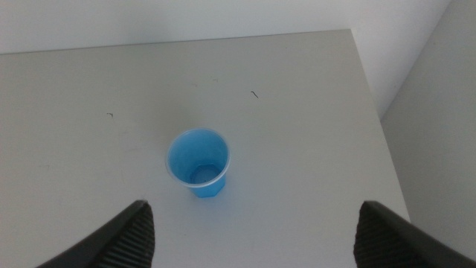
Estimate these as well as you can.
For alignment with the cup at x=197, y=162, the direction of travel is left.
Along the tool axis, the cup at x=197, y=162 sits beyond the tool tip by 12 in.
